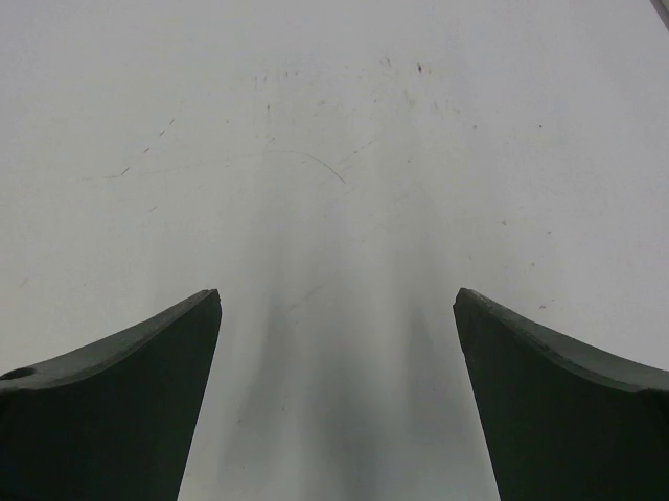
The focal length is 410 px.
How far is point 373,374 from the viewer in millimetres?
188

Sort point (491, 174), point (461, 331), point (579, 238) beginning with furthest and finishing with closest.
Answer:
point (491, 174) → point (579, 238) → point (461, 331)

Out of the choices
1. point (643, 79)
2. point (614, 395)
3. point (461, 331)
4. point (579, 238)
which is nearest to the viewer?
point (614, 395)

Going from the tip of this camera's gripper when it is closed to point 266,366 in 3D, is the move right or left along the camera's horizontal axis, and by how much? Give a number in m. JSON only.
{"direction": "left", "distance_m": 0.033}

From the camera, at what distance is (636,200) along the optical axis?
21.5 cm

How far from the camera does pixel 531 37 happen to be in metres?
0.27

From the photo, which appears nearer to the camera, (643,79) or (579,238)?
(579,238)

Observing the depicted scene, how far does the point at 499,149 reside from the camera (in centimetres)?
23.5

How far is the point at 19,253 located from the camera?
0.23 metres

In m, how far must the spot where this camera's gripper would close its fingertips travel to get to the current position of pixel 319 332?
0.05

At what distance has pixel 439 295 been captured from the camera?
20.1cm

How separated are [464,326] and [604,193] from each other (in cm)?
13.8

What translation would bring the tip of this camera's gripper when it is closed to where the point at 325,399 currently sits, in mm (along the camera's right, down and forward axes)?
(-5, 50, 35)

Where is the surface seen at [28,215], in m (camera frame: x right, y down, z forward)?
(-0.186, -0.022, 0.242)

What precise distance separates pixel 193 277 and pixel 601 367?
7.42 inches

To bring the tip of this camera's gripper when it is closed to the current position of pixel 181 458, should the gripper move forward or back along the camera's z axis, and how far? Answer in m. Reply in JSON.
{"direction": "back", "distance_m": 0.035}

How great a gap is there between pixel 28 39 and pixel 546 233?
1.291 feet

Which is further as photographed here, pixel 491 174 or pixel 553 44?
pixel 553 44

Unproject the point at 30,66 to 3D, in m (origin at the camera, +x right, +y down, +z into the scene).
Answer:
(-0.228, -0.138, 0.299)

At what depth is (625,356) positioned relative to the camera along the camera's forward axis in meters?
0.18

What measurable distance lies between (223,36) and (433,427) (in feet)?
0.96

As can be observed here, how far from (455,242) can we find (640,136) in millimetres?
130

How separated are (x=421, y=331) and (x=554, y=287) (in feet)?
0.23

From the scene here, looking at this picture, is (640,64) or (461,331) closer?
(461,331)

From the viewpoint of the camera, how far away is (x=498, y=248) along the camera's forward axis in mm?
209

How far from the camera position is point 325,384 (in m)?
0.19

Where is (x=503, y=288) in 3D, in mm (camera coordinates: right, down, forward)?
(81, 18, 200)
